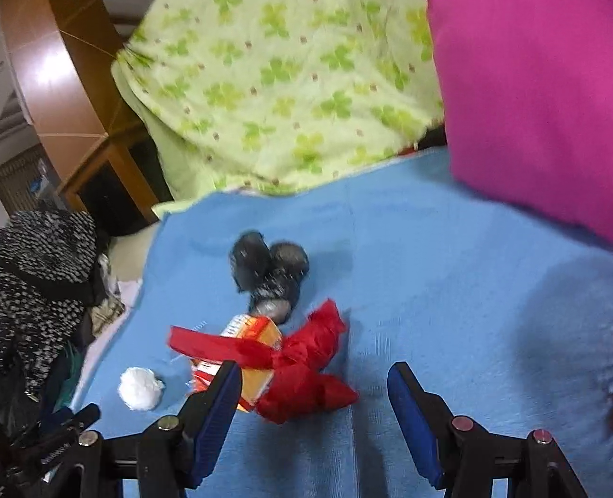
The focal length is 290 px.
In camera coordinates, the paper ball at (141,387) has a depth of 29 cm.
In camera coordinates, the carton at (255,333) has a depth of 25 cm.
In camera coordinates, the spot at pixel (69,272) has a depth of 62 cm.
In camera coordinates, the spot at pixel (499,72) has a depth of 22 cm.
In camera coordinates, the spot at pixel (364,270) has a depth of 33 cm.
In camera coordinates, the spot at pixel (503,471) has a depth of 5 cm.
